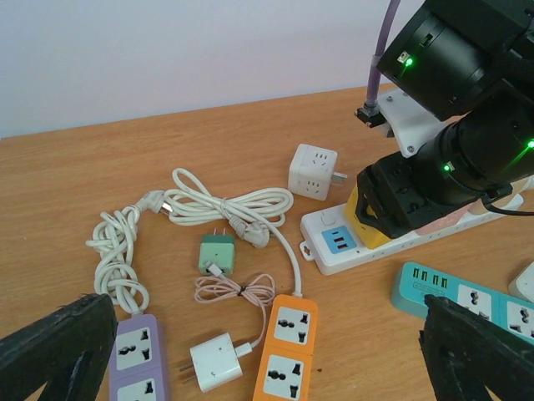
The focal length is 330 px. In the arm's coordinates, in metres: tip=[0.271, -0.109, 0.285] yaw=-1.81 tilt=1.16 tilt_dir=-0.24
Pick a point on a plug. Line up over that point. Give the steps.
Plug: pixel (214, 358)
Spot straight below the gripper: below the image
Error right in the image ≈ -0.049 m
Error up in the image ≈ 0.050 m
Image right, in the arm's axes = (cos(yaw), sin(yaw)) = (cos(-1.81), sin(-1.81)) = (-0.237, -0.972)
Image up, in the arm's axes = (-sin(yaw), cos(yaw)) = (0.972, -0.237)
Move = error right × image right + error up × image up = -0.049 × (-0.237, -0.972) + 0.050 × (0.972, -0.237) = (0.060, 0.036) m
Target = tip + move = (0.271, -0.109) + (0.060, 0.036) = (0.331, -0.073) m
Length of the move = √(0.060² + 0.036²) = 0.070 m
Lined up before the move (within 0.02 m)? 0.070 ≥ 0.02, so no
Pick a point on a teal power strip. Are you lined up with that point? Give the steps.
Teal power strip: pixel (415, 280)
Spot straight below the gripper: below the image
Error right in the image ≈ 0.171 m
Error up in the image ≈ 0.134 m
Image right, in the arm's axes = (cos(yaw), sin(yaw)) = (cos(-1.81), sin(-1.81)) = (-0.237, -0.972)
Image up, in the arm's axes = (-sin(yaw), cos(yaw)) = (0.972, -0.237)
Move = error right × image right + error up × image up = 0.171 × (-0.237, -0.972) + 0.134 × (0.972, -0.237) = (0.090, -0.198) m
Target = tip + move = (0.271, -0.109) + (0.090, -0.198) = (0.361, -0.307) m
Length of the move = √(0.090² + (-0.198)²) = 0.217 m
Lined up (within 0.02 m)? 0.217 ≥ 0.02, so no
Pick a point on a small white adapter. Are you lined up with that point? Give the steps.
Small white adapter: pixel (312, 175)
Spot straight below the gripper: below the image
Error right in the image ≈ 0.061 m
Error up in the image ≈ 0.272 m
Image right, in the arm's axes = (cos(yaw), sin(yaw)) = (cos(-1.81), sin(-1.81)) = (-0.237, -0.972)
Image up, in the arm's axes = (-sin(yaw), cos(yaw)) = (0.972, -0.237)
Move = error right × image right + error up × image up = 0.061 × (-0.237, -0.972) + 0.272 × (0.972, -0.237) = (0.250, -0.124) m
Target = tip + move = (0.271, -0.109) + (0.250, -0.124) = (0.521, -0.233) m
Length of the move = √(0.250² + (-0.124)²) = 0.279 m
Lined up (within 0.02 m)? 0.279 ≥ 0.02, so no
